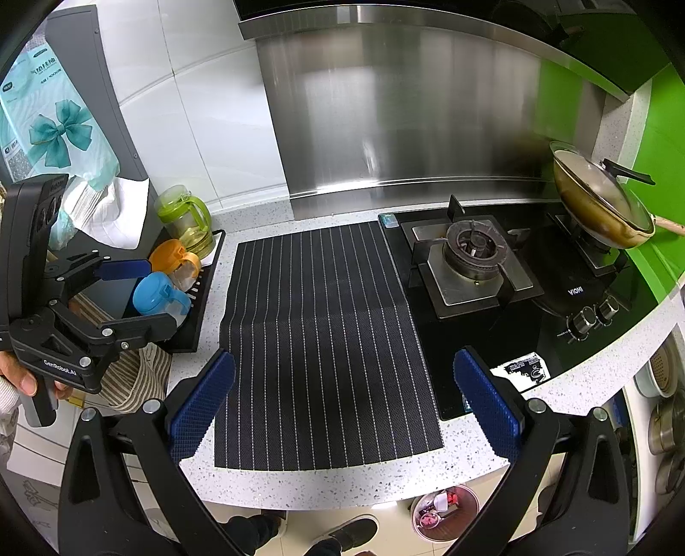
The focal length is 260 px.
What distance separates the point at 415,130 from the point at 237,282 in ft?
1.450

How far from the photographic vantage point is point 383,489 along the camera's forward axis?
0.780 ft

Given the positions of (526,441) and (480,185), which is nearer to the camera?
(526,441)

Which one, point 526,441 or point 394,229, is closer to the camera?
point 526,441

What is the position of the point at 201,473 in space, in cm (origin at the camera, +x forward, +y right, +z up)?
(24.9, -19.3, -26.7)

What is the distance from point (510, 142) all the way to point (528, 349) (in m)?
0.424

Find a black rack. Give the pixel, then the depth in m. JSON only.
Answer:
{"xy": [201, 300], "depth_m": 0.436}

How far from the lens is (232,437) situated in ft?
0.941

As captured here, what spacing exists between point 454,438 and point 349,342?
198 millimetres

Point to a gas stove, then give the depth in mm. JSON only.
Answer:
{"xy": [475, 265], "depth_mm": 384}

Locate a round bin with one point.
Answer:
(445,511)

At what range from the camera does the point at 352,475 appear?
25.3 cm

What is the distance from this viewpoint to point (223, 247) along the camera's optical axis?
1.766 feet

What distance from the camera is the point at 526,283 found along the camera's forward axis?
0.388 m

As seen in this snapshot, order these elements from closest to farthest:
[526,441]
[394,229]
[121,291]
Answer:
[526,441], [121,291], [394,229]

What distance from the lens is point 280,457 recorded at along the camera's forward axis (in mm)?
271

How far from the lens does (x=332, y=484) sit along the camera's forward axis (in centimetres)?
24.6

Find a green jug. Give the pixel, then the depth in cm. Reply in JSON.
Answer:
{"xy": [189, 218], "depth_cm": 45.1}

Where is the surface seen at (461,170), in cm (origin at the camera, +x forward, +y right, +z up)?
(48.7, 25.5, 23.1)

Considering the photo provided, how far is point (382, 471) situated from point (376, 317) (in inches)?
8.63

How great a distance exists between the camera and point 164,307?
359 mm

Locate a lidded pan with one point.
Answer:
[600,201]
